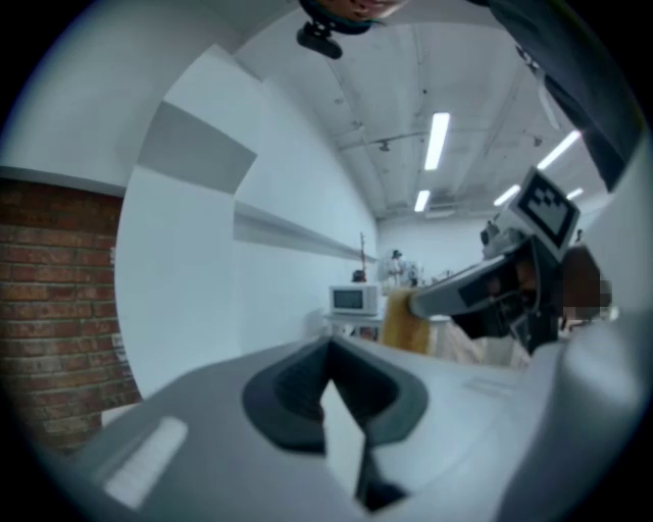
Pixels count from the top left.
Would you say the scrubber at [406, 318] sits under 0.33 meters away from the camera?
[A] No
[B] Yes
B

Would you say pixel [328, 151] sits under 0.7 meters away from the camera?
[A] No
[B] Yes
A

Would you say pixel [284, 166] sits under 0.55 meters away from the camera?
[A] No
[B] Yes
A

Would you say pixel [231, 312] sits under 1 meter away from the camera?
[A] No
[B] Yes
B

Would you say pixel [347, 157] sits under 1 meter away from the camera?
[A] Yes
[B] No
B

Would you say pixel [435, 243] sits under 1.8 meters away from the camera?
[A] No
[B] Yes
A

